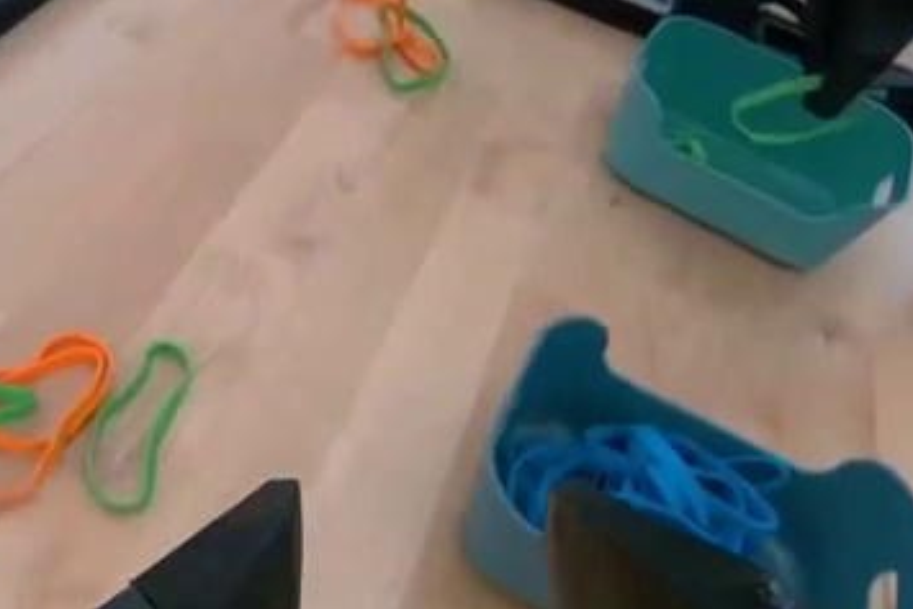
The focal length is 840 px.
Input: With 12 o'clock as straight ahead, which is closer to the direction of the teal basket @ (790, 219) for a viewer in front of the camera looking back at it: 3 o'clock or 9 o'clock?
Output: 9 o'clock
Input: A person stands in front of the camera, facing it. Which of their hands, left or right, is nearer to the teal basket @ (790, 219)?
Output: left
Input: Is the pixel column number of the blue plastic tub @ (852, 533) lower than that of the image's centre column?
Output: no
